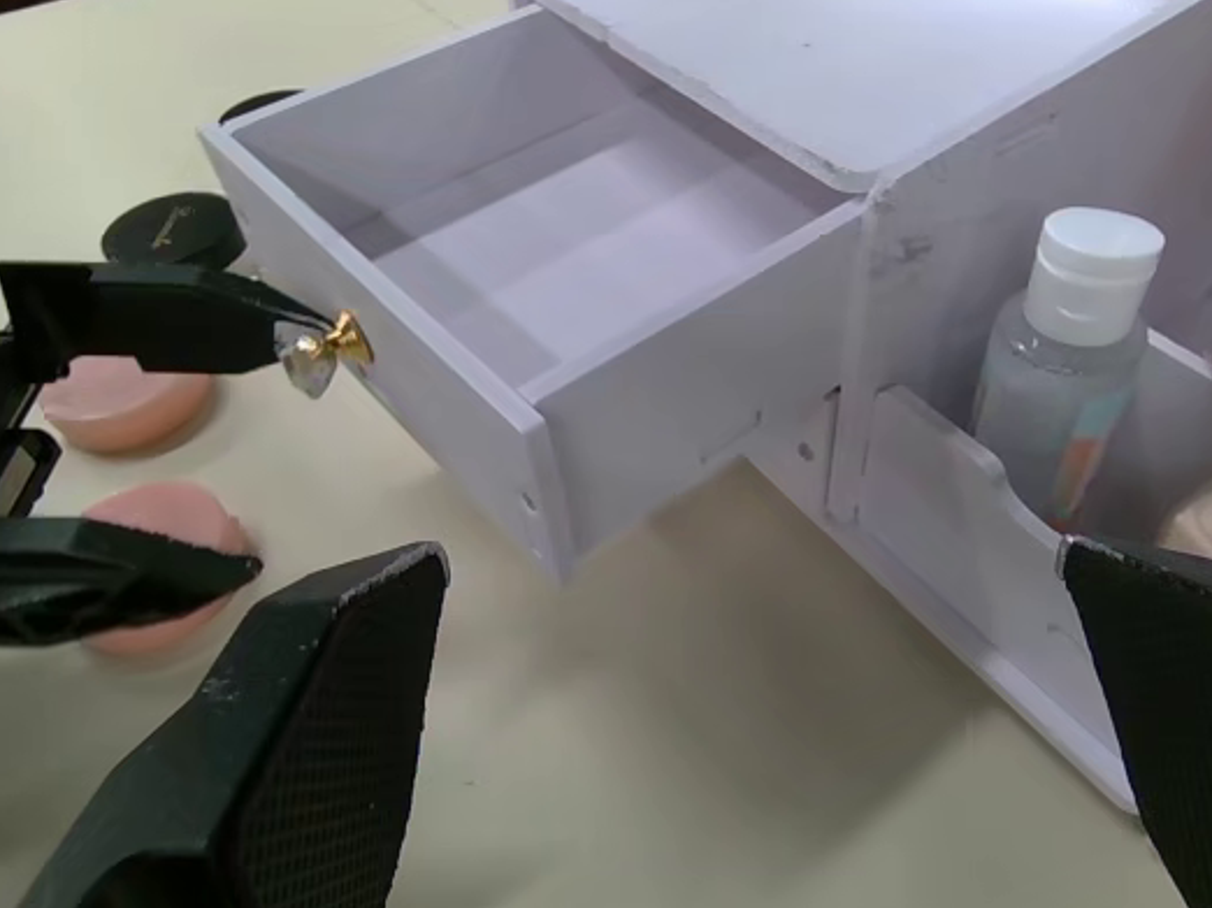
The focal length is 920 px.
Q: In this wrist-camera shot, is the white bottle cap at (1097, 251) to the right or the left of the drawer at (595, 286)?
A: Right
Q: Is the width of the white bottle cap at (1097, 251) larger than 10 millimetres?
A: Yes
